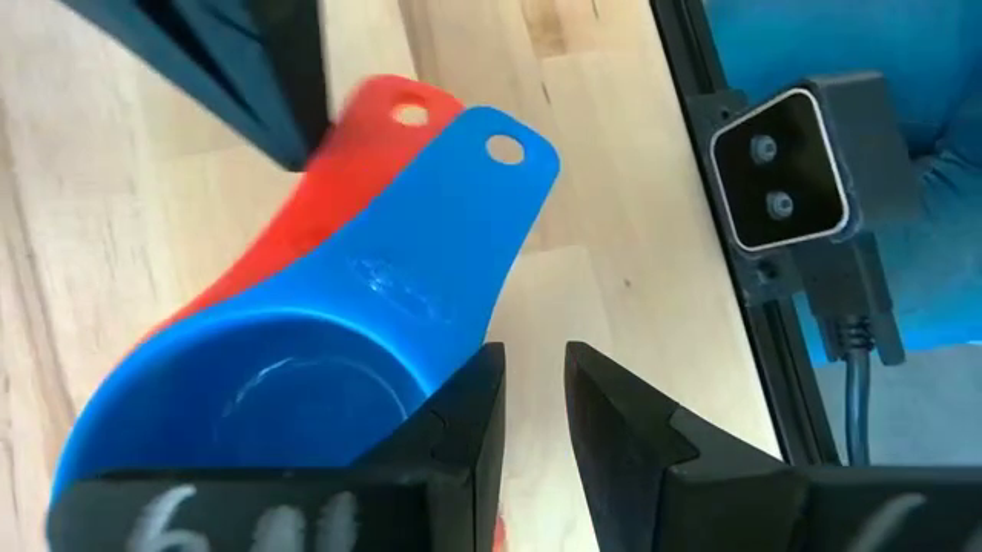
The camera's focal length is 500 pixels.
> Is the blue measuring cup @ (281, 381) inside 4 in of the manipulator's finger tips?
yes
